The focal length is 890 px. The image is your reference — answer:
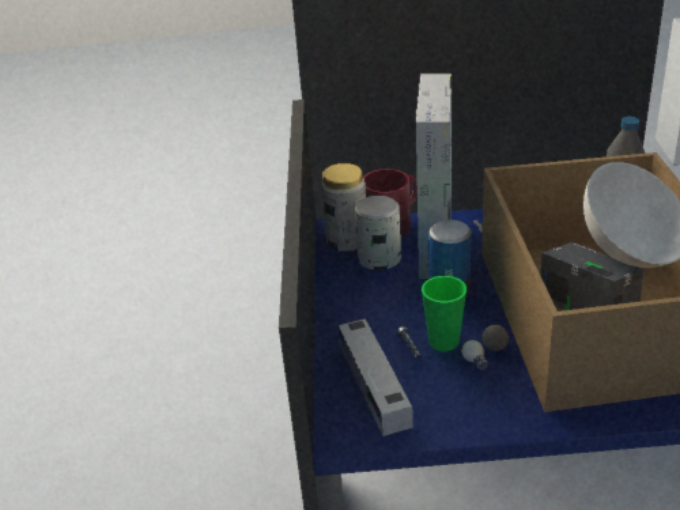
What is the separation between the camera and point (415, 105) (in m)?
1.86

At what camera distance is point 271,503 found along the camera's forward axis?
6.706 feet

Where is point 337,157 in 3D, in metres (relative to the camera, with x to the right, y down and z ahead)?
(-0.003, -0.210, 1.927)

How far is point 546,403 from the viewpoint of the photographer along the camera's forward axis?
1.20 metres

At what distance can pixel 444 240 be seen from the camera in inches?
53.89

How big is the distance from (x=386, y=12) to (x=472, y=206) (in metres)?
0.49

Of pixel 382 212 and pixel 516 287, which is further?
pixel 382 212

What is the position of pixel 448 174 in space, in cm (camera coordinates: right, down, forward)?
(16.8, -12.5, 137.5)

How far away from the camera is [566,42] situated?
1.78 meters

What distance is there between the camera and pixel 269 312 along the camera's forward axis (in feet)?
8.66

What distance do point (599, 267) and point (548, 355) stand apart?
0.583 feet

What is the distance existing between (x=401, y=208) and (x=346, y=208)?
11.0cm

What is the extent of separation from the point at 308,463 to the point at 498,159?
98.9 centimetres

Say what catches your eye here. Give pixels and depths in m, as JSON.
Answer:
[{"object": "box", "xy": [376, 377], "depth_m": 1.239}, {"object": "cup", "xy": [444, 312], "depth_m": 1.283}, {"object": "can", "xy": [450, 250], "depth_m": 1.373}]

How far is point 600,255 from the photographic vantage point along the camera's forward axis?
129.4 centimetres

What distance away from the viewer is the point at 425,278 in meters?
1.49
